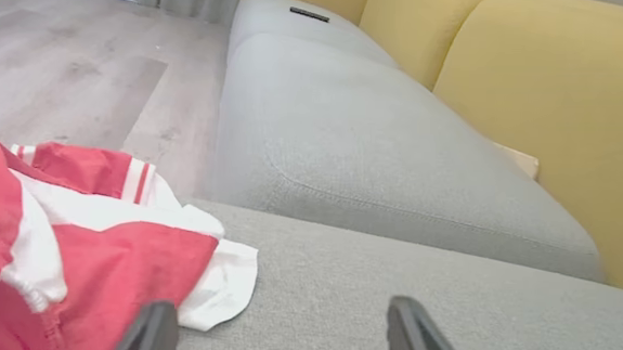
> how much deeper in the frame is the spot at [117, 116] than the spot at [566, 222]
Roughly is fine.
0.8 meters
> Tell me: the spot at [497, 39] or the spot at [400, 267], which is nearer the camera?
The spot at [400, 267]
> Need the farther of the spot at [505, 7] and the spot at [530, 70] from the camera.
The spot at [505, 7]
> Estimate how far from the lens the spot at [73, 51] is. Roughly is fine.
2.2 meters
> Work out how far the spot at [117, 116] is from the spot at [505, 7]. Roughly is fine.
1.2 meters
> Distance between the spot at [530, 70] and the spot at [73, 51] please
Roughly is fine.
1.7 meters
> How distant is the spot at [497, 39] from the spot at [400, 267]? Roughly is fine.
1.2 meters
